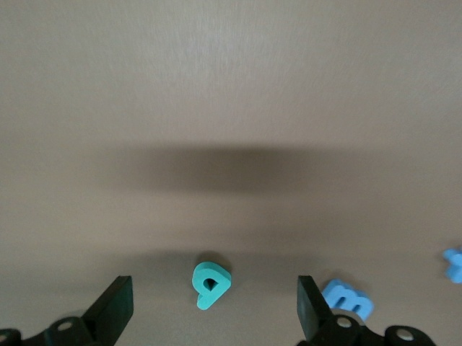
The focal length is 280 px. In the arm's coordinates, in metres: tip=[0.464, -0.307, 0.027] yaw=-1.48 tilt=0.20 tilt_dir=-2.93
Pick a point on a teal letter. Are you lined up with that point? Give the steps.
Teal letter: at (210, 283)
Spot straight below the gripper: (217, 253)
Error right in the image ≈ -0.005 m
Error up in the image ≈ -0.024 m
Image right, in the arm's axes = (cos(yaw), sin(yaw)) = (cos(-1.48), sin(-1.48)) = (0.091, -0.996)
Image up, in the arm's axes = (-sin(yaw), cos(yaw)) = (0.996, 0.091)
Move = error right × image right + error up × image up = -0.005 × (0.091, -0.996) + (-0.024) × (0.996, 0.091) = (-0.024, 0.003) m
New position = tip + move = (0.464, -0.307) + (-0.024, 0.003) = (0.440, -0.304) m
Length of the move = √((-0.024)² + 0.003²) = 0.024 m
Lined up (within 0.02 m)? 0.024 ≥ 0.02, so no
